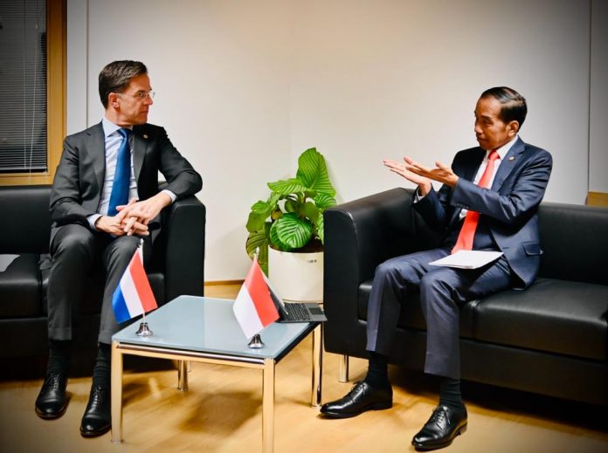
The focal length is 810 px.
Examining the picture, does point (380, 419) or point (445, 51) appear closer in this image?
point (380, 419)

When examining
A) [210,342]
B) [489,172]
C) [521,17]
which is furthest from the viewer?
[521,17]

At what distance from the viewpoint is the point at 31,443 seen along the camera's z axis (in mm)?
2965

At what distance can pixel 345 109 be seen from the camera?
5051 millimetres

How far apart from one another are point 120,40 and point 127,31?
7 cm

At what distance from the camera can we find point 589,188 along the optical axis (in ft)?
13.3

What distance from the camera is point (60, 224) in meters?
3.63

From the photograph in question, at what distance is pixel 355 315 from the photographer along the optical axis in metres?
3.46

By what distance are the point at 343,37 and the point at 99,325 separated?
2.43m

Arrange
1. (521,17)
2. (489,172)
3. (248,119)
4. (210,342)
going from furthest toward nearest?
(248,119), (521,17), (489,172), (210,342)

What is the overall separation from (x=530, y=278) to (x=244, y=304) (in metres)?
1.25

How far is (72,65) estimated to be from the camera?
465 centimetres

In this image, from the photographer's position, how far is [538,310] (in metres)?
3.04

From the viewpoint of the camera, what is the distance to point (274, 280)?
4836mm

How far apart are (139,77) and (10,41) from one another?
128cm

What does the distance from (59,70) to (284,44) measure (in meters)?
1.40

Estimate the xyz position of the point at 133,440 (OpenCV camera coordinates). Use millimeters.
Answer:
(-626, 785, 2984)

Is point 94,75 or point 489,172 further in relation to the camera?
point 94,75

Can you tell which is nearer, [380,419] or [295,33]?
[380,419]

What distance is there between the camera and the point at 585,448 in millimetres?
2957

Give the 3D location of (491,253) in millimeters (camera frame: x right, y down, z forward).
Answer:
(758, 110, 3295)

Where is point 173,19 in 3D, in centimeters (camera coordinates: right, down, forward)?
(-78, -124, 488)

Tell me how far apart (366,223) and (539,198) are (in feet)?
2.36
